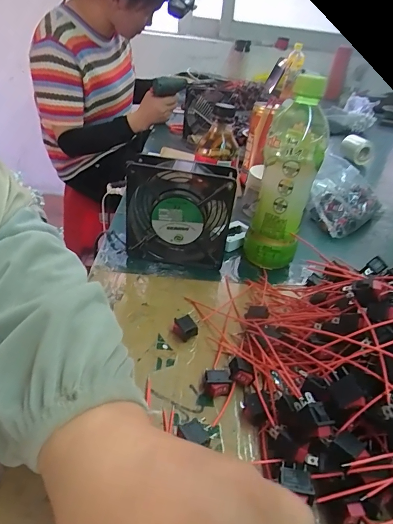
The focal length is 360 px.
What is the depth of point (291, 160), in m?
0.387
